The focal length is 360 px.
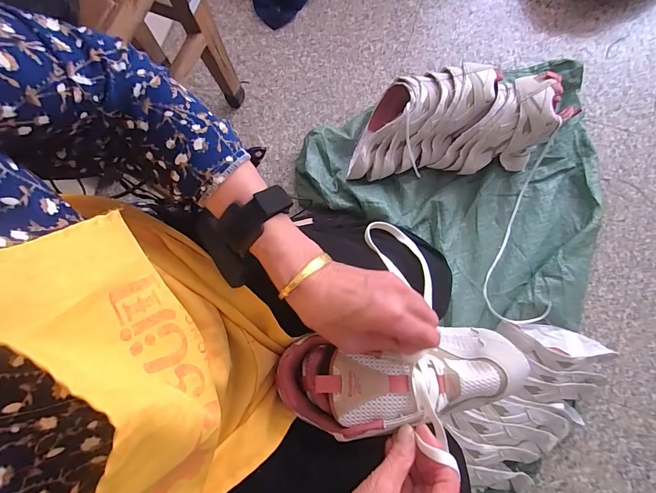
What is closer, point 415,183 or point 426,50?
point 415,183

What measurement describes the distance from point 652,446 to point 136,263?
101.5 cm

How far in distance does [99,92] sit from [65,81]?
0.024 metres

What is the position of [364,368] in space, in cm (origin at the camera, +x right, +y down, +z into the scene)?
(3.5, 11.4, 33.6)

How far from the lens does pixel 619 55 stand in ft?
3.073

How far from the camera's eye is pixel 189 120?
0.918ft

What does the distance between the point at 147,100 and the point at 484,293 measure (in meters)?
0.722

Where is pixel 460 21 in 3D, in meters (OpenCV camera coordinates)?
(0.358, -0.610, 0.967)

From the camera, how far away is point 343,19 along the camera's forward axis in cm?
97.9

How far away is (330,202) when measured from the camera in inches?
30.61

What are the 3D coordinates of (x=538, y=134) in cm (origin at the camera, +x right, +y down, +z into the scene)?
(43.7, -23.2, 74.3)

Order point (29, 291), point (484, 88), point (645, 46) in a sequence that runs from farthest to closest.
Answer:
point (645, 46) > point (484, 88) > point (29, 291)

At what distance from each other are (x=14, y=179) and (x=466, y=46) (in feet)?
3.419

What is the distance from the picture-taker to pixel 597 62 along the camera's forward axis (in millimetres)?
934

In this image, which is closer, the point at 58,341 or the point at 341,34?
the point at 58,341

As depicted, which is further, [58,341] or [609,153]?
[609,153]

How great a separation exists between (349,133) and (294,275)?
0.595m

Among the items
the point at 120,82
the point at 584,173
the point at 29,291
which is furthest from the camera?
the point at 584,173

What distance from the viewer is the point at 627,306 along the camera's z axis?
795mm

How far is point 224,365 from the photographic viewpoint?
320mm

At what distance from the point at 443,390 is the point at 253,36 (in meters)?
0.991

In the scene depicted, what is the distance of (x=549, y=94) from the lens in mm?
700

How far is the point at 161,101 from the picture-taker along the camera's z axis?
0.273 meters
